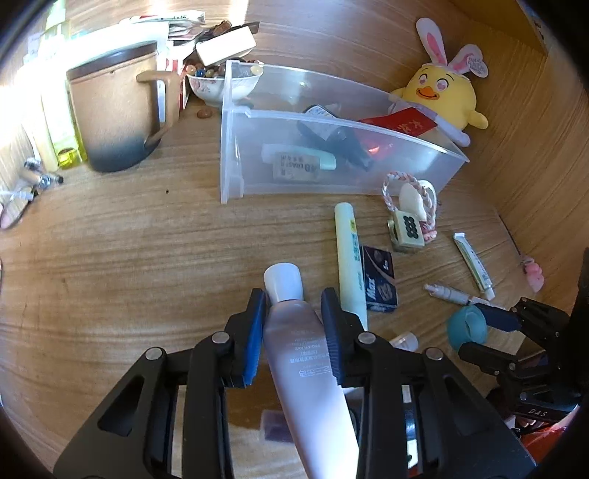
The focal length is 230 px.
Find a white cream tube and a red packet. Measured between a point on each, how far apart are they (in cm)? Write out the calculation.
White cream tube: at (352, 293), depth ≈ 13.1 cm
Red packet: at (412, 122), depth ≈ 23.7 cm
Difference in the image plane ≈ 21.8 cm
Depth difference = 23.7 - 13.1 = 10.6 cm
Total distance = √(difference in the image plane² + depth difference²) = √(21.8² + 10.6²) = 24.2 cm
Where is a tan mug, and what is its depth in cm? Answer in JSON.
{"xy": [121, 138], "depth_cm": 13.6}
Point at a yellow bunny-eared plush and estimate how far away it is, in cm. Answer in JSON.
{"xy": [446, 92], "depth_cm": 26.2}
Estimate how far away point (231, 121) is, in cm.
11.4
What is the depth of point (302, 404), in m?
0.08
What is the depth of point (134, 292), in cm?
11.2
